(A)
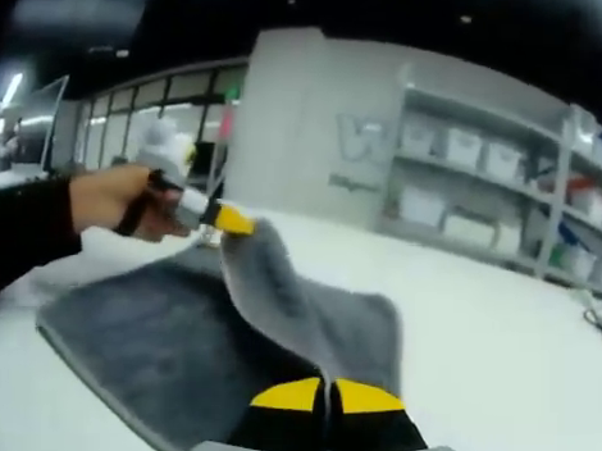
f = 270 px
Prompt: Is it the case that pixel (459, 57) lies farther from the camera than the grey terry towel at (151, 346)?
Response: yes

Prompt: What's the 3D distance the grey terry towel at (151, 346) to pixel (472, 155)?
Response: 86.9 inches

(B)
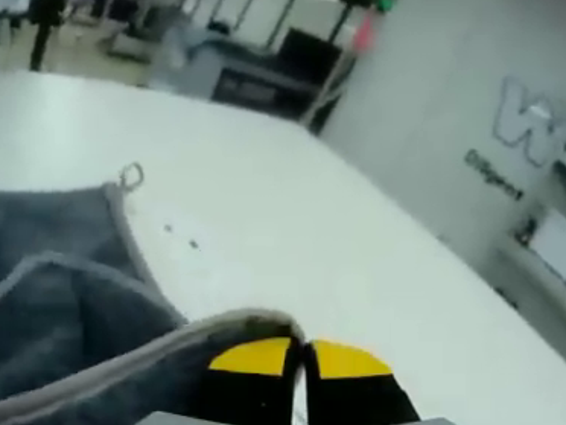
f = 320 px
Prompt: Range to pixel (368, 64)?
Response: 97.7 inches

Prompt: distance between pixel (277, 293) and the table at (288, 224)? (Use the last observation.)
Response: 5.6 inches

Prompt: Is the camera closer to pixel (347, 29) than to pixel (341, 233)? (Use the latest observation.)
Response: no

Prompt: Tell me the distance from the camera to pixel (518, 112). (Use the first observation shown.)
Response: 79.8 inches

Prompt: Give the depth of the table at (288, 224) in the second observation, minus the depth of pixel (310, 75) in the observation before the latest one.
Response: -87.0 inches

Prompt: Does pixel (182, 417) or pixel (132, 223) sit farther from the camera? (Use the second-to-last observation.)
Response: pixel (132, 223)

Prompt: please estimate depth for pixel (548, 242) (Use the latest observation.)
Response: 56.9 inches

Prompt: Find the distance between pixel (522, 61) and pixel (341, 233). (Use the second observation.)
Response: 93.2 inches

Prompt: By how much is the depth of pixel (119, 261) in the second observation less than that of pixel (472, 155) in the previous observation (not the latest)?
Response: 59.0 inches

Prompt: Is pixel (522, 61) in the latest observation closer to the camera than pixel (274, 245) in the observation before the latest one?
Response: no

